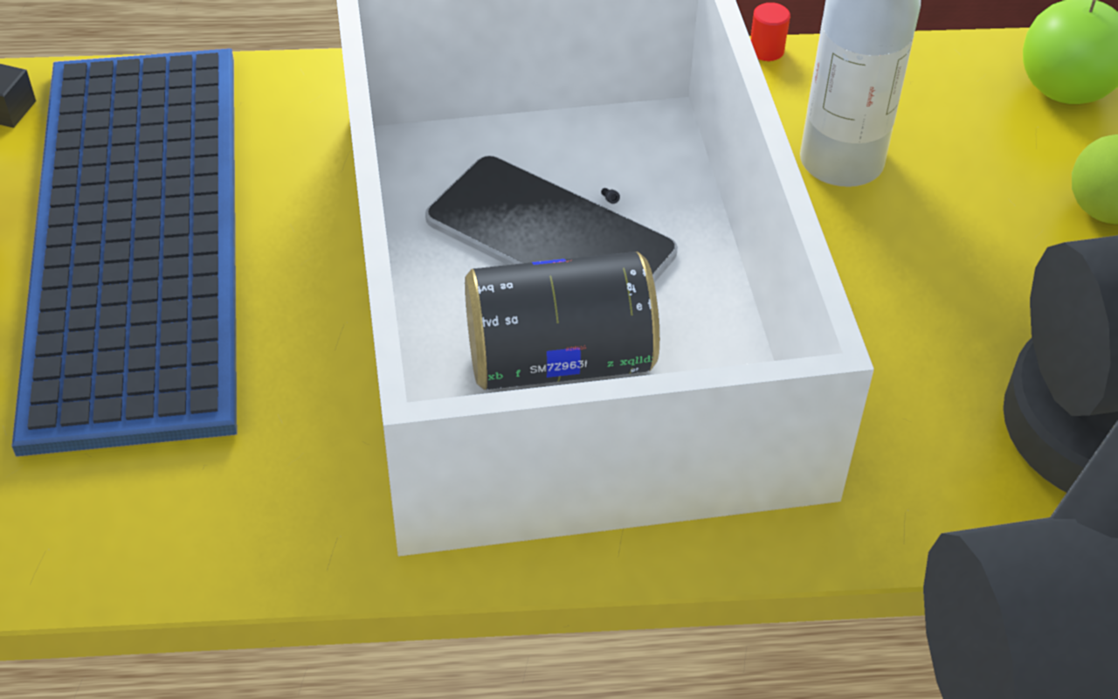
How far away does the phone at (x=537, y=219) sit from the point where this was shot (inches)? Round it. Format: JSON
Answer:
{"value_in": 42}
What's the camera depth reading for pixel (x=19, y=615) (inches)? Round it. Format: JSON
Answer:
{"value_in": 35}
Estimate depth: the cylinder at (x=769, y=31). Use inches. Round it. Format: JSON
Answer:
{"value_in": 47}
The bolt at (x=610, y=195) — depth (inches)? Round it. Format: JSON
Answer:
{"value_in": 42}
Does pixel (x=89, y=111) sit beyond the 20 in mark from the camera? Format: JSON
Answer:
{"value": true}
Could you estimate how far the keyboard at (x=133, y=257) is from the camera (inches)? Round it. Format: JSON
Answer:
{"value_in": 41}
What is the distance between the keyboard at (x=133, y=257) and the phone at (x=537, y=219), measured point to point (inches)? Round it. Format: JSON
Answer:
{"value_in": 10}
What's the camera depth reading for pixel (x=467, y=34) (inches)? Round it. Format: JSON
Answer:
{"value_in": 43}
